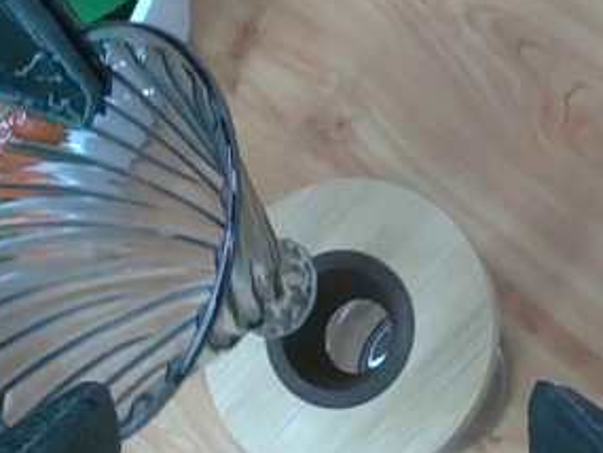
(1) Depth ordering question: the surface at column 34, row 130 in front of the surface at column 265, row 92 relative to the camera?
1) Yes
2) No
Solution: 1
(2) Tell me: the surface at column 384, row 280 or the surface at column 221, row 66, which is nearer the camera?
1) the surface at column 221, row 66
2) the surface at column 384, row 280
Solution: 2
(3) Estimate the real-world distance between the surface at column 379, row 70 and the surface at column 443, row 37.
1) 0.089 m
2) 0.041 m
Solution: 2
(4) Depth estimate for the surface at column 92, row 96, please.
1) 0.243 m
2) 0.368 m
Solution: 1
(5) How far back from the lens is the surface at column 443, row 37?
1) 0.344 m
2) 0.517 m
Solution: 2
